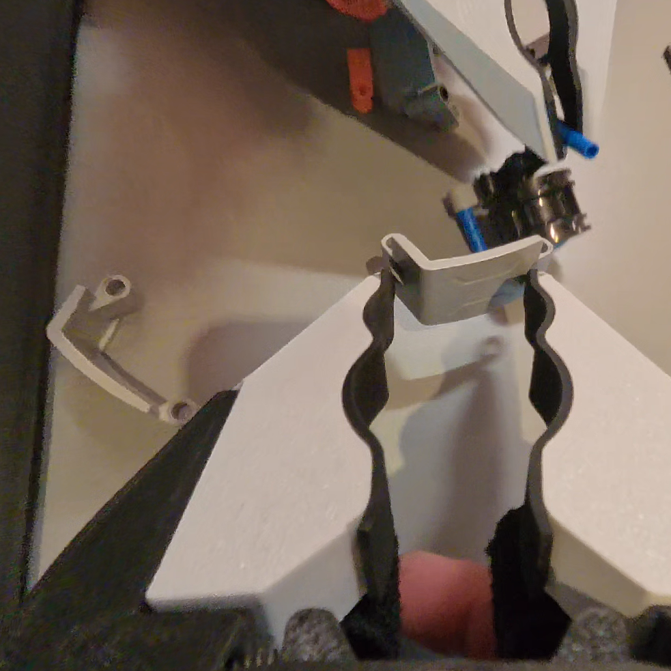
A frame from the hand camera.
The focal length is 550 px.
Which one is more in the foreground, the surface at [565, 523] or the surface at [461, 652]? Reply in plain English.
Of the two, the surface at [565, 523] and the surface at [461, 652], the one nearest the camera is the surface at [565, 523].
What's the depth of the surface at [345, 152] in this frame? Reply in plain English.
From where the picture was taken, the surface at [345, 152] is about 0.197 m away.
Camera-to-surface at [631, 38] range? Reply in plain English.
The distance between the lens and the surface at [631, 38] is 0.208 m.
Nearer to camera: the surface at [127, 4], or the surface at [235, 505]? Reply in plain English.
Measured from the camera, the closer of the surface at [127, 4] and the surface at [235, 505] is the surface at [235, 505].
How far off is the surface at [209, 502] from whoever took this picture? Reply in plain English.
The surface at [209, 502] appears at a camera distance of 0.079 m.
